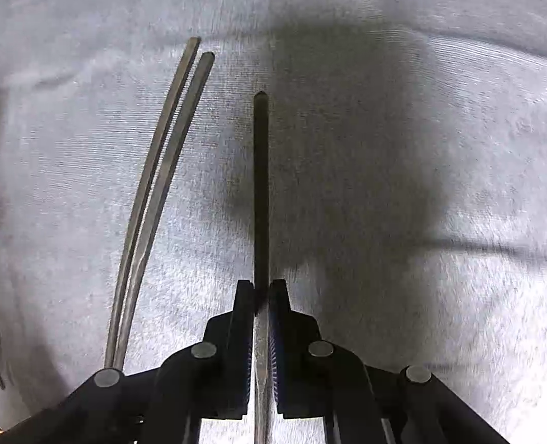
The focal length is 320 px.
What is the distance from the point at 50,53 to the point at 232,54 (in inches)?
6.11

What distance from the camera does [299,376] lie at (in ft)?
0.24

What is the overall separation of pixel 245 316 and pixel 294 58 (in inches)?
4.64

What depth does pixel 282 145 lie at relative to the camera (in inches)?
5.50

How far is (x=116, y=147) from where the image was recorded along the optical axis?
0.16m

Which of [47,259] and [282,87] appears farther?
[47,259]

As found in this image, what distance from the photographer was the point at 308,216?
139 mm

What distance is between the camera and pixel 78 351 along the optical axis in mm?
166

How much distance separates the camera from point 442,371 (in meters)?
0.13

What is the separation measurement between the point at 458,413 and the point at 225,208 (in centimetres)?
12.4

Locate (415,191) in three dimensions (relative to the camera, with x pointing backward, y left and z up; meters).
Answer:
(-0.131, -0.064, 0.013)

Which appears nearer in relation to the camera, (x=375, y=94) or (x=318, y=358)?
(x=318, y=358)

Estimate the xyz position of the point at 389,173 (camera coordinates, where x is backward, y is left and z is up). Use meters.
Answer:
(-0.132, -0.052, 0.021)

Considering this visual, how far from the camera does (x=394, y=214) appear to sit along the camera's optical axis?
13.3 cm

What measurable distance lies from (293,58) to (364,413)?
145 millimetres

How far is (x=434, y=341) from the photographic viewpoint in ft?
0.43

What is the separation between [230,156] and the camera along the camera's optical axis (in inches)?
5.69

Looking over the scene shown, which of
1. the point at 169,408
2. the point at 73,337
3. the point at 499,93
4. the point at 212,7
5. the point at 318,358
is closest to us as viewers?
the point at 169,408

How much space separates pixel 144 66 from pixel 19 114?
0.12 metres

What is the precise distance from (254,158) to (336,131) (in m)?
0.04

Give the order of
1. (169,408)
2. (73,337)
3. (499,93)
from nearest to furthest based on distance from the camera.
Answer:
(169,408)
(499,93)
(73,337)

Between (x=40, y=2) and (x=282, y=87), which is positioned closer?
(x=282, y=87)

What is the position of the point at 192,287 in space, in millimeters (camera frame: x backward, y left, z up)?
(-150, 40, -33)
